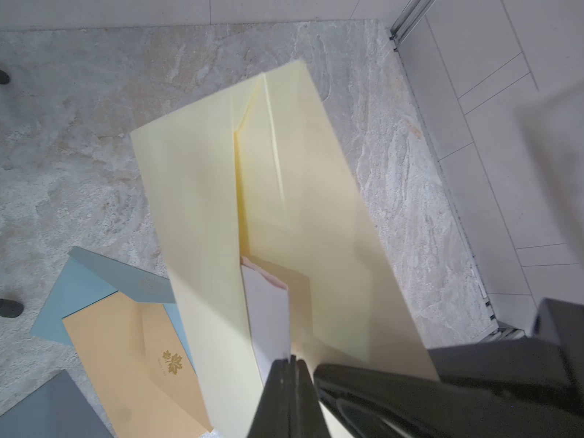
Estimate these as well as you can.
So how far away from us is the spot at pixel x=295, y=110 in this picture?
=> 8.9 cm
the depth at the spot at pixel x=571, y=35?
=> 38.6 cm
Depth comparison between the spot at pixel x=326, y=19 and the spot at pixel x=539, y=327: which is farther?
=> the spot at pixel x=326, y=19
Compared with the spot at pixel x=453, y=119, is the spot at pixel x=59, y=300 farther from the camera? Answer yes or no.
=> no
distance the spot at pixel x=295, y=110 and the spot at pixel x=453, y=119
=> 62.1 cm
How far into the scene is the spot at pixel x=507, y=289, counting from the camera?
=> 55.0 cm
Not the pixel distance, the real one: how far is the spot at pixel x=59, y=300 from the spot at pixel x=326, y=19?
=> 65.0 cm
